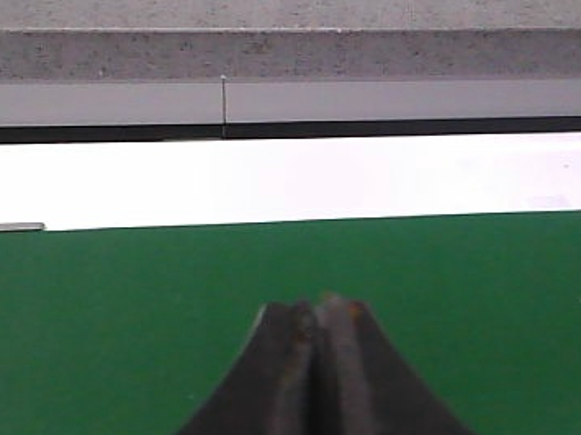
Camera distance of the point at [522, 242]? (in centimetres) Just the number. 42.7
Camera distance of the point at [413, 339]? (in centimetres) Just the number. 37.8
Camera distance of the point at [385, 311]? (in centimetres) Just the number. 39.1
Camera distance of the point at [236, 112]? (in centimetres) Just the number. 59.1
Camera distance of the point at [359, 349]? (in centimetres) Just the number. 9.9
Camera distance of the point at [382, 152]? (in centimetres) Just the number. 59.3
